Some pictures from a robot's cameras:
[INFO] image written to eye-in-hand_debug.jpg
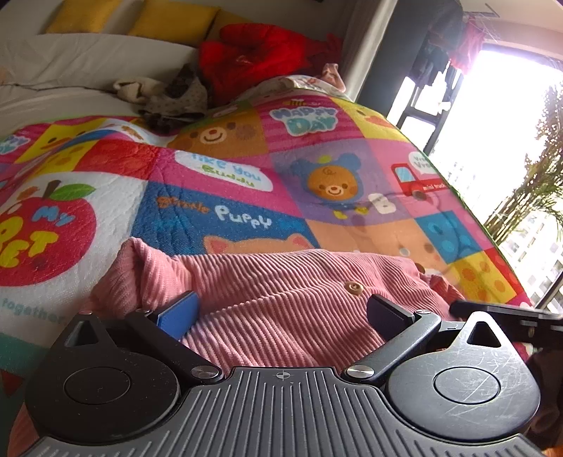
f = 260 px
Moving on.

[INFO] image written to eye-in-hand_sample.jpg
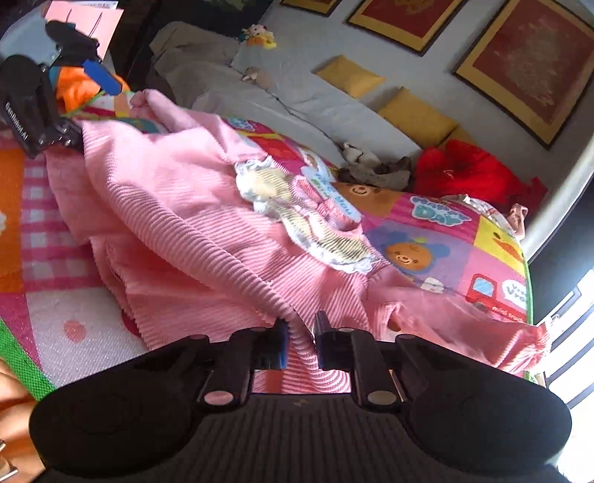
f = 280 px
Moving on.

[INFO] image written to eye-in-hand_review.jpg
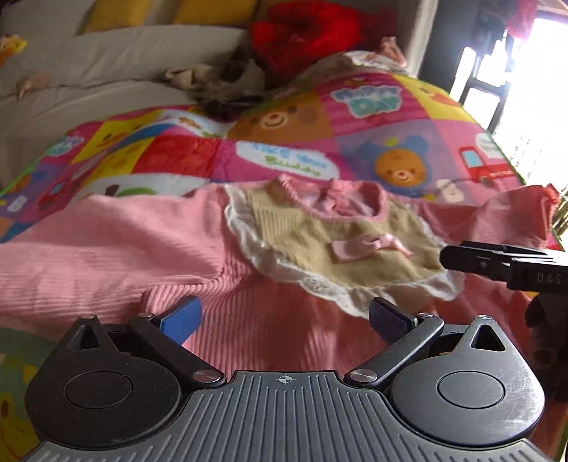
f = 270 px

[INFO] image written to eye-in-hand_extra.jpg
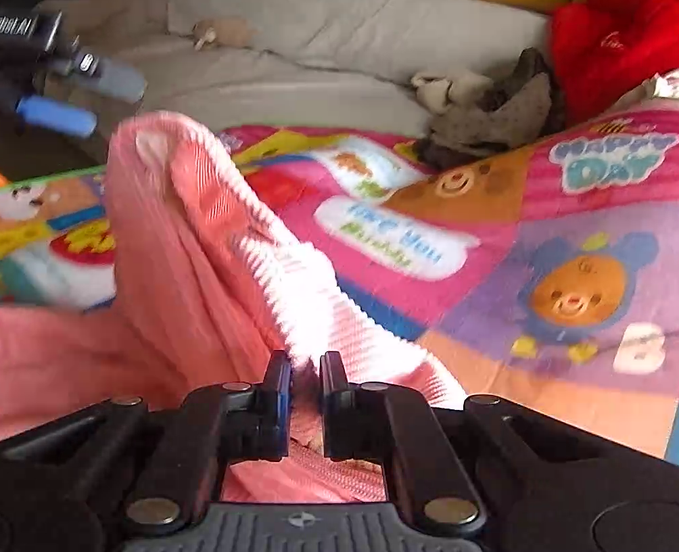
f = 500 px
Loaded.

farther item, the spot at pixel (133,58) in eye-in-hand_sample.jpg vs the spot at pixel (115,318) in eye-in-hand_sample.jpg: the spot at pixel (133,58) in eye-in-hand_sample.jpg
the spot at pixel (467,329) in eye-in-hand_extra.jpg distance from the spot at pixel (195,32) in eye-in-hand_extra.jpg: 1.54 meters
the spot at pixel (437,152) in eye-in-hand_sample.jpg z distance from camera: 1.09 meters
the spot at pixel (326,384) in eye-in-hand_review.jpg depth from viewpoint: 0.06 meters
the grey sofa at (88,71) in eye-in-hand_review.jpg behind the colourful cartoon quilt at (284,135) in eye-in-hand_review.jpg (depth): 0.37 meters
